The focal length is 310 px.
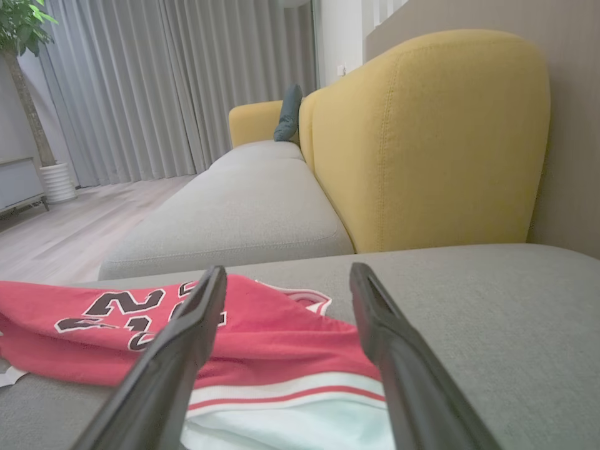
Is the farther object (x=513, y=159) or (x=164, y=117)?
(x=164, y=117)

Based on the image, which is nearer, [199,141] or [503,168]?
[503,168]

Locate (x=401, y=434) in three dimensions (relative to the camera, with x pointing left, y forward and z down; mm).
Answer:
(-22, 63, 45)

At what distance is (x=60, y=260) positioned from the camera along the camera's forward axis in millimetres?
1542

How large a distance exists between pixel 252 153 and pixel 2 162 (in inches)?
82.27

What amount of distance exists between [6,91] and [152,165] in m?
1.472

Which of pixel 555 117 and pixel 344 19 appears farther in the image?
pixel 344 19

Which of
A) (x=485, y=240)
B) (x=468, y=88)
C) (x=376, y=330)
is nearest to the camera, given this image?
(x=376, y=330)

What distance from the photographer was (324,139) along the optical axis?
1.135 meters

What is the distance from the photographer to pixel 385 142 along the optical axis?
1.758 feet

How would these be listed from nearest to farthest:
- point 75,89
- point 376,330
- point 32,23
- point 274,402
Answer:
1. point 376,330
2. point 274,402
3. point 32,23
4. point 75,89

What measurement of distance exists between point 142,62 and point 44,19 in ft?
2.967

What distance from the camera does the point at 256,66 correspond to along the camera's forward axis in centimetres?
351.3

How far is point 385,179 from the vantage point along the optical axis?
0.553 meters

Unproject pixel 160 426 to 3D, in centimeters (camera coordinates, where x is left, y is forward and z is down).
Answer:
(2.8, 5.8, 4.1)

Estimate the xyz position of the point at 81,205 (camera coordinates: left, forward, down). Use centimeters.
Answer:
(205.4, 279.2, -18.9)

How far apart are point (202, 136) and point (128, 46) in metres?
1.174

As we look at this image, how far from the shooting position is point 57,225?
86.36 inches

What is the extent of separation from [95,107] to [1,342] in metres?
4.081

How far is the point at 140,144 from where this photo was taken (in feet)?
11.997

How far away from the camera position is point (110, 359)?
23.7 centimetres

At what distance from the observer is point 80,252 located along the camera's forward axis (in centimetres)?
161.9

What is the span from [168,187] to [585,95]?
127.21 inches
